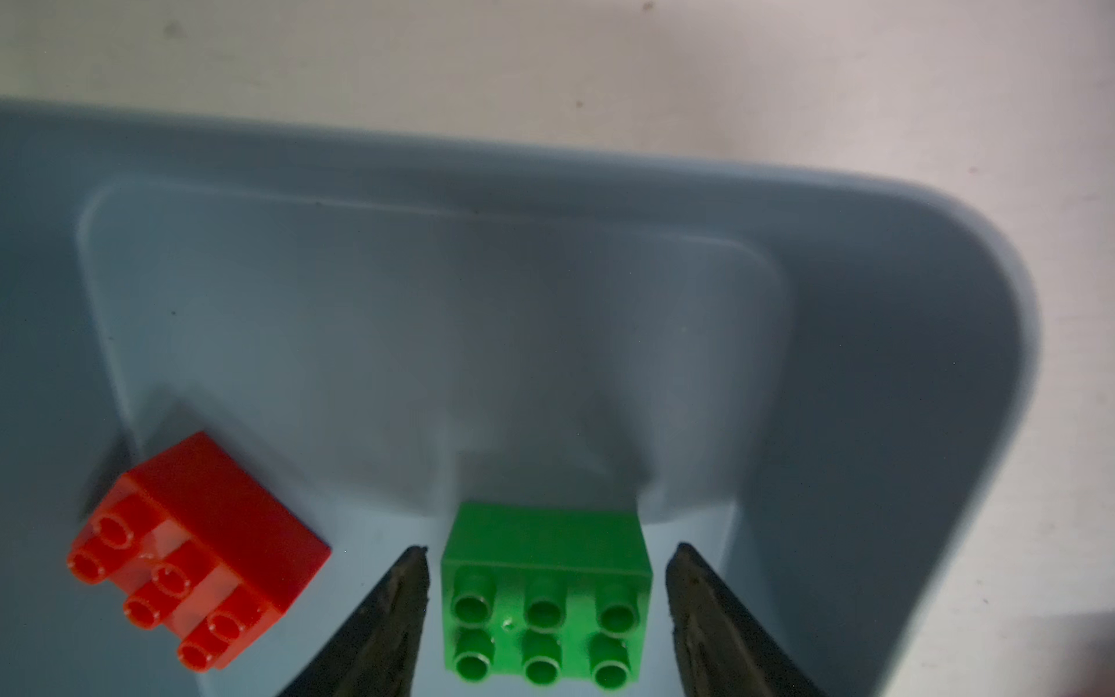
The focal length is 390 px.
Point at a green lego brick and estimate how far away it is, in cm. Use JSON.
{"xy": [547, 574], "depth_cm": 8.8}
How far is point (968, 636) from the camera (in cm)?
11.4
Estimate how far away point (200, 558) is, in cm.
9.4
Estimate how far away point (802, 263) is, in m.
0.079
